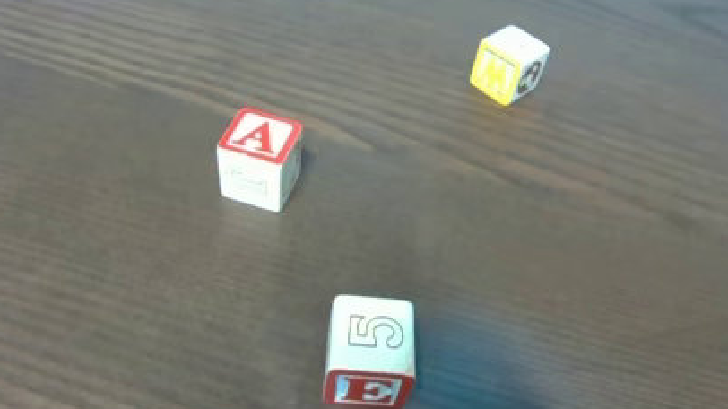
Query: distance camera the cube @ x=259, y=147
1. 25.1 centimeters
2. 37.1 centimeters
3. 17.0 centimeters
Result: 1
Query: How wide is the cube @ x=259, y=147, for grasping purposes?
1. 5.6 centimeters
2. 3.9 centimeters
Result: 2
